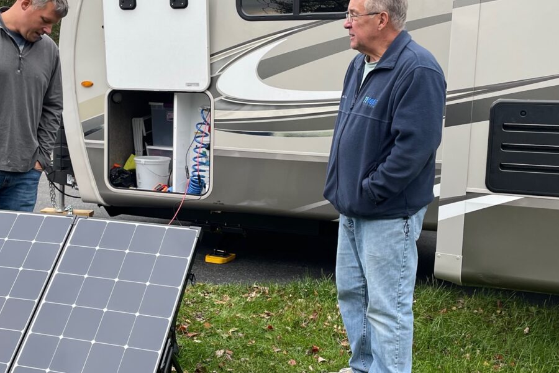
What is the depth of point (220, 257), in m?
6.551
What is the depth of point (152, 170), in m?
6.367
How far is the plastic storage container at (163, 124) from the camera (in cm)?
671.9
